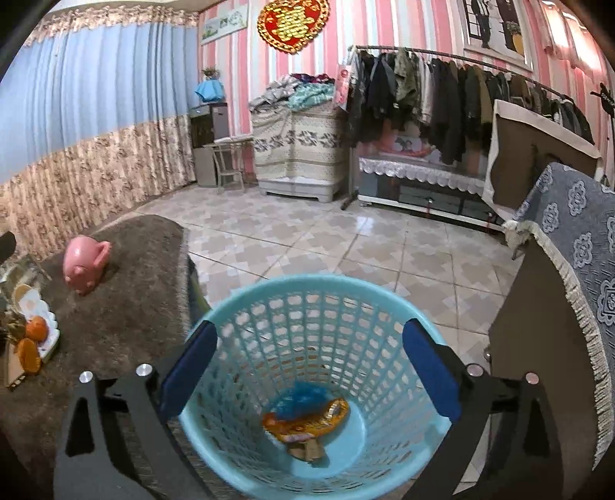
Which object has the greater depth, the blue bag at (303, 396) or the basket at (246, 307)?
the blue bag
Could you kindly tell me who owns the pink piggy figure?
I can't tell from the photo
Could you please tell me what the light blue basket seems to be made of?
The light blue basket seems to be made of plastic.
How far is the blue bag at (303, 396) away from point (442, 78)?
184.7 cm
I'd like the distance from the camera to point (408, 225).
160.5 cm
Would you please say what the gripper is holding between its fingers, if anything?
Nothing, its fingers are open
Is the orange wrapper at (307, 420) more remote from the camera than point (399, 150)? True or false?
false
